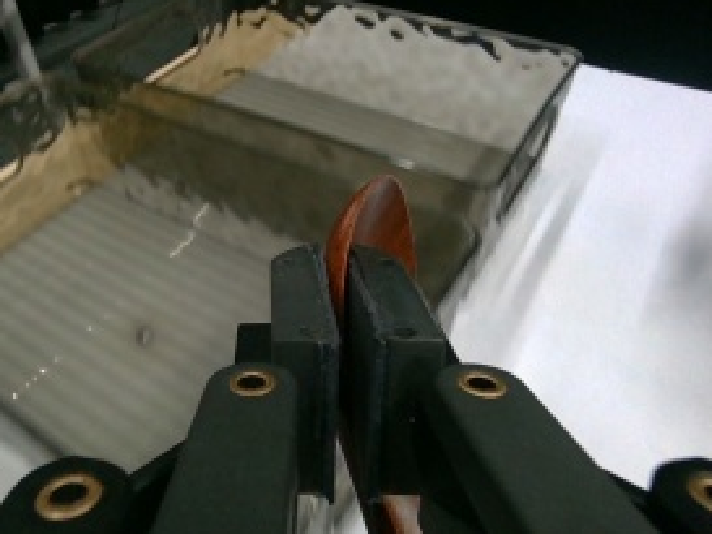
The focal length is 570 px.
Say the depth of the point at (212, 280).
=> Maybe 298 mm.
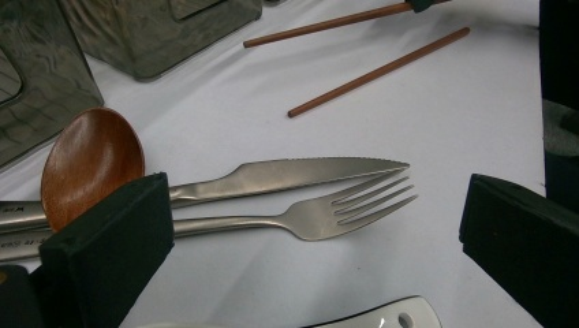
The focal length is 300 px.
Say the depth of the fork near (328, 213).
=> Maybe 151 mm.
